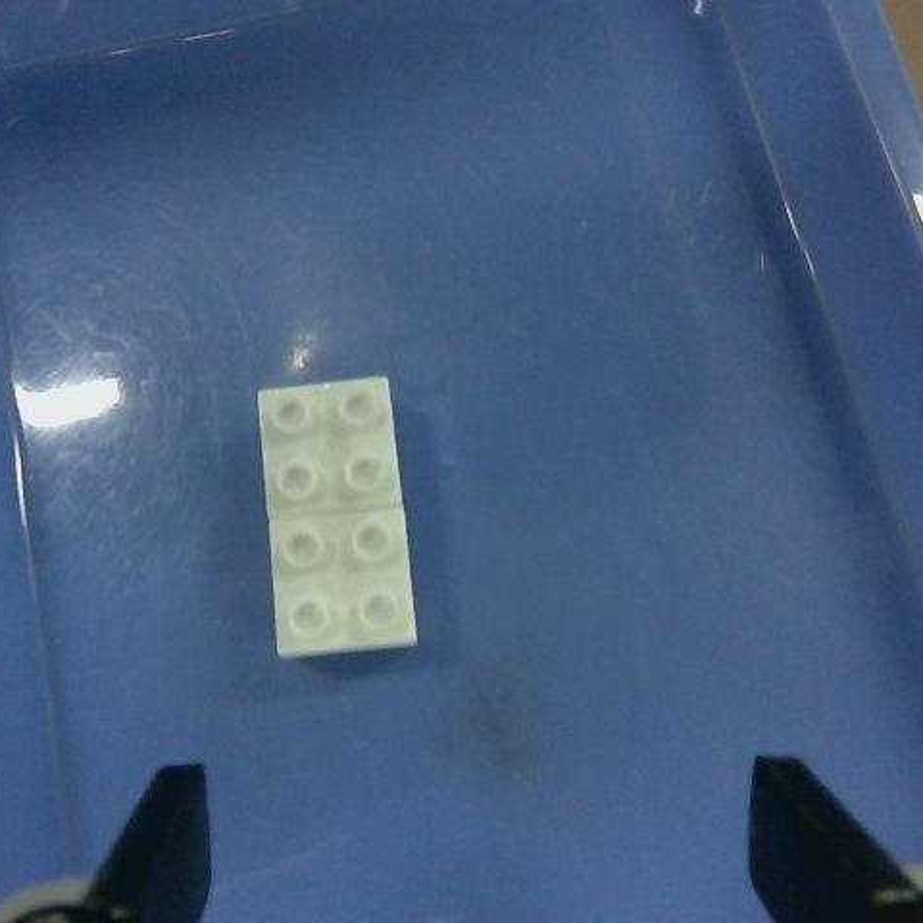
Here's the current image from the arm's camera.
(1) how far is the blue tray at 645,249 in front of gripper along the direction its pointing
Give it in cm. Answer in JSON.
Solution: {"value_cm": 9.6}
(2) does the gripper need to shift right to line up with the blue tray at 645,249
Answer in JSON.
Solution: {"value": true}
